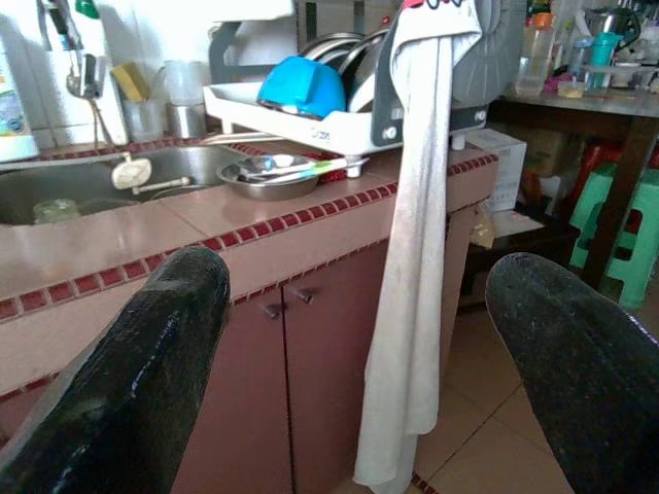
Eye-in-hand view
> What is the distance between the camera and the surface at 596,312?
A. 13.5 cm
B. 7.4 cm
B
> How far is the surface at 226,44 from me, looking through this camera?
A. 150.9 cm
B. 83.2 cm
B
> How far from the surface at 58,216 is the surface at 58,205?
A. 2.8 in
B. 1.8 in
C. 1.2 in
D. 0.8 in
D
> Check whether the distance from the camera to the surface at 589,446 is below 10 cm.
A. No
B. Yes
B
